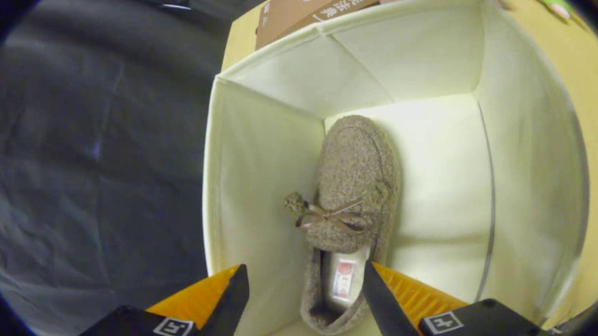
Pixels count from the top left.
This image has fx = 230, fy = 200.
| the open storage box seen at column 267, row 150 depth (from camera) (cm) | 20.2 |
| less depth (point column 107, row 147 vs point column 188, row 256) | point column 107, row 147 |
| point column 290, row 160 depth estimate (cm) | 22.2 |
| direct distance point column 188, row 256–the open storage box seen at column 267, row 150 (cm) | 52.6 |
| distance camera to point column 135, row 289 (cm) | 40.7 |
